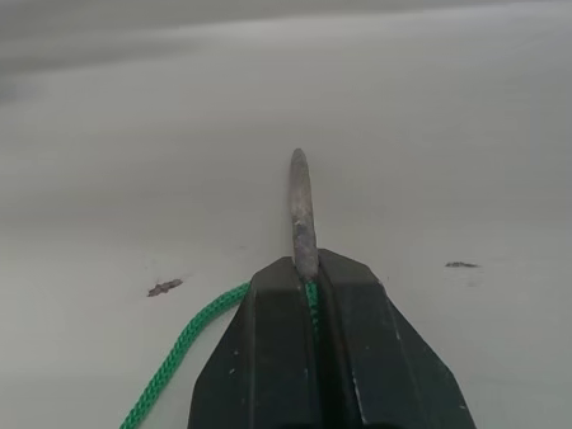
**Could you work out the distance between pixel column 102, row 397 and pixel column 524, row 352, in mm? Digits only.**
76

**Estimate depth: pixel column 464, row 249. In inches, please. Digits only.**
4.2

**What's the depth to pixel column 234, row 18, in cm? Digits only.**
18.7

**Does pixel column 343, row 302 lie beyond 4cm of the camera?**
Yes

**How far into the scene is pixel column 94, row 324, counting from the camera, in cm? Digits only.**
9.8

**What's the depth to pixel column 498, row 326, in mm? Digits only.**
94

